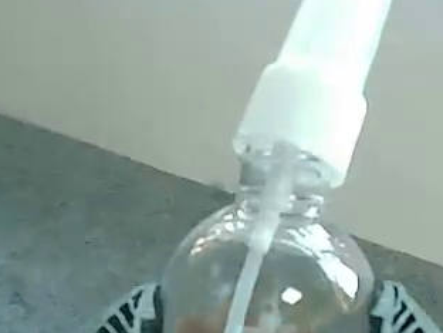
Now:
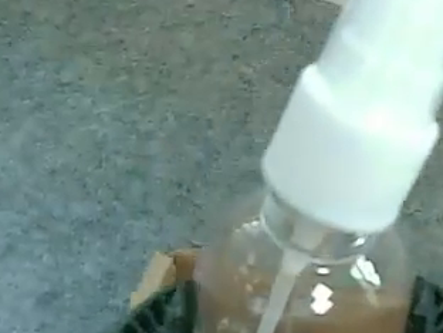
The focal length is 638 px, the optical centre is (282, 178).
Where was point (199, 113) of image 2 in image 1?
[171, 260]
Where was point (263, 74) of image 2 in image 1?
hidden
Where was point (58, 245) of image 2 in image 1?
[88, 327]
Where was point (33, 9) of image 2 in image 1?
[66, 199]
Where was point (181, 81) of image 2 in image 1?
[159, 243]
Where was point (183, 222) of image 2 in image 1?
hidden
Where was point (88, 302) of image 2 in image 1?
out of view
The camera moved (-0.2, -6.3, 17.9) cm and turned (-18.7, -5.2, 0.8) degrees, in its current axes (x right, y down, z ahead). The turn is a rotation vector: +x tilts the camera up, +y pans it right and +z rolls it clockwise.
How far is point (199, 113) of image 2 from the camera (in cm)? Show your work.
Match in image 1: (171, 260)
Lens distortion: small
With the camera's turn undone = (171, 260) rotated by (18.7, 5.2, -0.8) degrees = (229, 51)
Parallax in y = 51 - 113 = -62 px
Pixels from centre = 51 - 178 = -127 px
Depth = (focal length * move down - pixels from centre * move ahead) / parallax = (638 * (-6.3) - (-127) * 17.9) / (-62) = (-4019.4 - (-2273.3)) / (-62) = -1746.1 / (-62) = 28.2 cm
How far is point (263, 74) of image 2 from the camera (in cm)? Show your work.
Match in image 1: hidden, so can't triangulate
Estimated depth ≈ 29.3 cm
